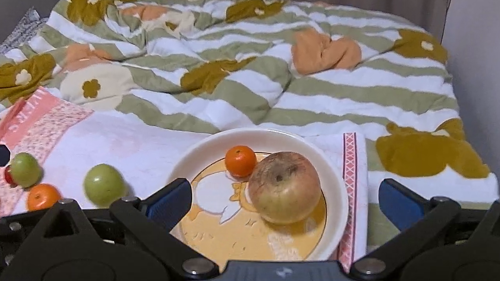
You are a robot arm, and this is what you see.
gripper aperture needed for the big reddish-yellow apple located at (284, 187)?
Approx. 7.1 cm.
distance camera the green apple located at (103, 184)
Approx. 28.6 cm.
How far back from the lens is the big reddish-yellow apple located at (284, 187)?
Approx. 26.7 cm.
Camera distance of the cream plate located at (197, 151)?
Approx. 34.3 cm.
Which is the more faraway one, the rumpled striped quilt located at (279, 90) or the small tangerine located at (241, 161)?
The rumpled striped quilt.
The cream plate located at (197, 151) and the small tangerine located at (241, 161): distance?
Approx. 5.8 cm.
